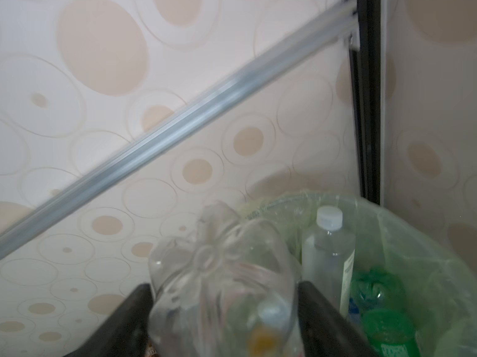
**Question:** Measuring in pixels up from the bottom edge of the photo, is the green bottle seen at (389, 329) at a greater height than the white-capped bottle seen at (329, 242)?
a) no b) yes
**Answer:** a

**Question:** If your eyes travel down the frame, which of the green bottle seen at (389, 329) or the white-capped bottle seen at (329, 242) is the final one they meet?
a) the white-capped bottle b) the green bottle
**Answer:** b

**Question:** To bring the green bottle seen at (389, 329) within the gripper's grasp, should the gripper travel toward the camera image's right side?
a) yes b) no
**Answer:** a

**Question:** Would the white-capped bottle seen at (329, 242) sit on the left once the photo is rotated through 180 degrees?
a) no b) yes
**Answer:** b

